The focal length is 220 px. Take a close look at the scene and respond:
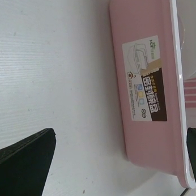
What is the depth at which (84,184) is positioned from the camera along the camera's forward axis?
1.253 ft

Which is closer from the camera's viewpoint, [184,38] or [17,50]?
[17,50]

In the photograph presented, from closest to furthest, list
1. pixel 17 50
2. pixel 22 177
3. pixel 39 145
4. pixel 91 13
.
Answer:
1. pixel 22 177
2. pixel 39 145
3. pixel 17 50
4. pixel 91 13

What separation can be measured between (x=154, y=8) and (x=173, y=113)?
0.579ft

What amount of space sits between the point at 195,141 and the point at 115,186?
0.355 metres

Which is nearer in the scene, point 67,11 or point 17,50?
point 17,50

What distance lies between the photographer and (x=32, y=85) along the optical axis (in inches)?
12.64

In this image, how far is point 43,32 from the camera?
0.338 meters

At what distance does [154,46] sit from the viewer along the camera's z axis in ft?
1.227

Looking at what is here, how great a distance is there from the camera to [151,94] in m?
0.392

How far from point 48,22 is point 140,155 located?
0.950 feet

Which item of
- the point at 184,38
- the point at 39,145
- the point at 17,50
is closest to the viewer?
the point at 39,145

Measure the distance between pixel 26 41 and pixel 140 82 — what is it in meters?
0.200

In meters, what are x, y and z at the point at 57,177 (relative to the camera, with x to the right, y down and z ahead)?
(-0.061, 0.121, 0.343)

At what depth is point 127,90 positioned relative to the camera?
0.432 m

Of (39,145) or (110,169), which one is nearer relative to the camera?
(39,145)

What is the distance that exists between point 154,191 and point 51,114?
0.378m

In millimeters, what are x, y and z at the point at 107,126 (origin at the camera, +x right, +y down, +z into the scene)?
(20, 56, 432)

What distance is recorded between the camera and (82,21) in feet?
1.299

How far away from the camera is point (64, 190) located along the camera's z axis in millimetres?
352

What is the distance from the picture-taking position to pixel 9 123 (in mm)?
295

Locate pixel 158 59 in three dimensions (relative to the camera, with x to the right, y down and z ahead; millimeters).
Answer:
(104, -66, 371)

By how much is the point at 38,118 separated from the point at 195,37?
0.277m
